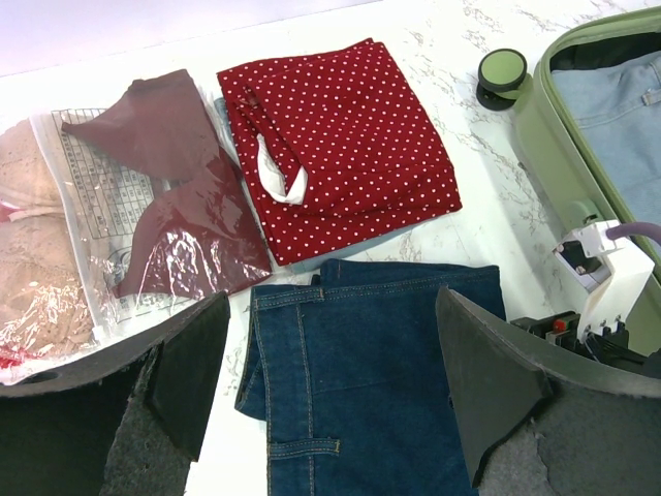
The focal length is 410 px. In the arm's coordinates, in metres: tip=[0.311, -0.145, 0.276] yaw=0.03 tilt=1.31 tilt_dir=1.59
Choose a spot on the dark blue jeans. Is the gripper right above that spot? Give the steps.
Dark blue jeans: at (345, 381)
Spot straight below the gripper: (330, 379)
Error right in the picture ≈ 0.013 m
Error up in the picture ≈ -0.002 m
Picture right, in the arm's axes = (cos(yaw), sin(yaw)) = (cos(0.03), sin(0.03)) = (1.000, 0.030)
Picture up, in the arm's axes = (-sin(yaw), cos(yaw)) = (-0.030, 1.000)
Move = error right · picture right + error up · picture up = 0.013 · (1.000, 0.030) + (-0.002) · (-0.030, 1.000) = (0.013, -0.002) m
Target = tip + move = (0.311, -0.145) + (0.013, -0.002) = (0.324, -0.147) m
Length of the move = √(0.013² + (-0.002)²) = 0.013 m
Lined up (within 0.02 m)? 0.013 < 0.02, so yes
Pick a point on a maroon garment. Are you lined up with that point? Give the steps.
Maroon garment: at (198, 247)
Spot straight below the gripper: (330, 379)
Error right in the picture ≈ -0.133 m
Error up in the picture ≈ 0.127 m
Picture right, in the arm's axes = (cos(yaw), sin(yaw)) = (cos(0.03), sin(0.03)) = (1.000, 0.030)
Picture up, in the arm's axes = (-sin(yaw), cos(yaw)) = (-0.030, 1.000)
Move = error right · picture right + error up · picture up = -0.133 · (1.000, 0.030) + 0.127 · (-0.030, 1.000) = (-0.137, 0.123) m
Target = tip + move = (0.311, -0.145) + (-0.137, 0.123) = (0.174, -0.022) m
Length of the move = √((-0.137)² + 0.123²) = 0.184 m
Lined up (within 0.02 m)? 0.184 ≥ 0.02, so no
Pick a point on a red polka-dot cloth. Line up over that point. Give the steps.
Red polka-dot cloth: at (341, 116)
Spot straight below the gripper: (330, 379)
Error right in the picture ≈ 0.011 m
Error up in the picture ≈ 0.272 m
Picture right, in the arm's axes = (cos(yaw), sin(yaw)) = (cos(0.03), sin(0.03)) = (1.000, 0.030)
Picture up, in the arm's axes = (-sin(yaw), cos(yaw)) = (-0.030, 1.000)
Move = error right · picture right + error up · picture up = 0.011 · (1.000, 0.030) + 0.272 · (-0.030, 1.000) = (0.003, 0.272) m
Target = tip + move = (0.311, -0.145) + (0.003, 0.272) = (0.314, 0.127) m
Length of the move = √(0.003² + 0.272²) = 0.272 m
Lined up before moving (within 0.02 m)? 0.272 ≥ 0.02, so no
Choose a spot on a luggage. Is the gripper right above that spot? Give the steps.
Luggage: at (552, 147)
Spot straight below the gripper: (330, 379)
Error right in the picture ≈ 0.221 m
Error up in the picture ≈ 0.214 m
Picture right, in the arm's axes = (cos(yaw), sin(yaw)) = (cos(0.03), sin(0.03)) = (1.000, 0.030)
Picture up, in the arm's axes = (-sin(yaw), cos(yaw)) = (-0.030, 1.000)
Move = error right · picture right + error up · picture up = 0.221 · (1.000, 0.030) + 0.214 · (-0.030, 1.000) = (0.215, 0.221) m
Target = tip + move = (0.311, -0.145) + (0.215, 0.221) = (0.526, 0.076) m
Length of the move = √(0.215² + 0.221²) = 0.308 m
Lined up (within 0.02 m)? 0.308 ≥ 0.02, so no
